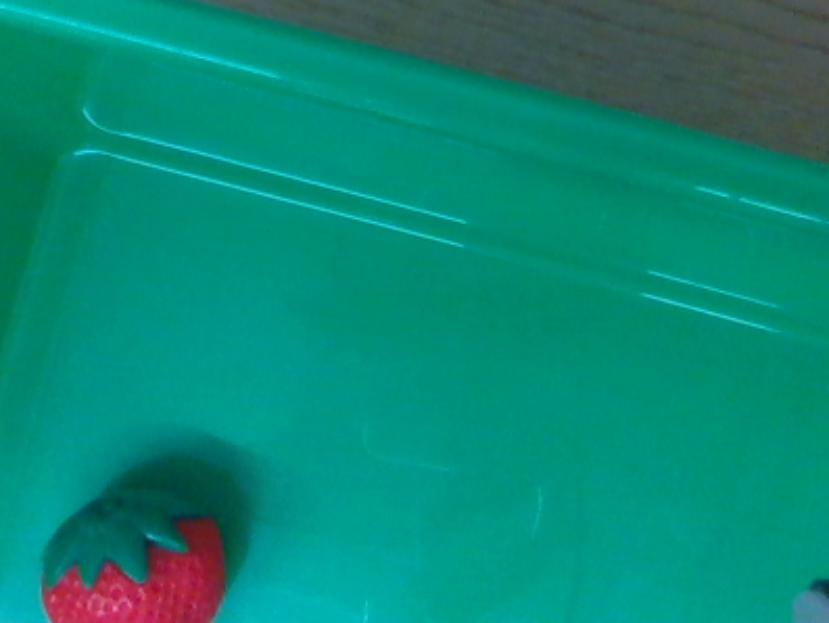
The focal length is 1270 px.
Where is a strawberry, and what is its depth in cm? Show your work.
Location: (134, 563)
Edge pixels: (44, 557), (222, 557)
Apparent size = 222 - 44 = 178 px
Real size ~ 4.4 cm
Distance = focal length * real size / apparent size = 1270 * 4.4 / 178 = 31.4 cm
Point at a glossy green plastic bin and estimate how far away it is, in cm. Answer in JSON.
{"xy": [506, 360], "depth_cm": 35.1}
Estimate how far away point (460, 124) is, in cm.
23.0
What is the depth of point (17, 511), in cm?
35.6
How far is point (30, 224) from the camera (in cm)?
35.5
